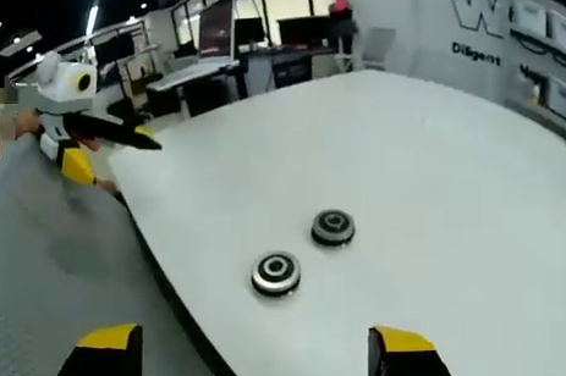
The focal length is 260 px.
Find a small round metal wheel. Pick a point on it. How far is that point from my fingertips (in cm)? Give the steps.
Where the fingertips would meet: pixel (264, 317), depth: about 12.5 cm
Small round metal wheel: pixel (275, 272), depth: about 20.4 cm
Ahead = object depth - fingertip depth = 20.4 - 12.5 = 7.9 cm
Right of the fingertips: about 1.2 cm
Down from the fingertips: about -0.2 cm
Total distance = sqrt(ahead^2 + right^2 + down^2) = sqrt(7.9^2 + 1.2^2 + (-0.2)^2) = 8.0 cm
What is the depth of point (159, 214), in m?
0.319
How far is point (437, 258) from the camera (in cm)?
20.5
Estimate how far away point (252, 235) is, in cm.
26.9
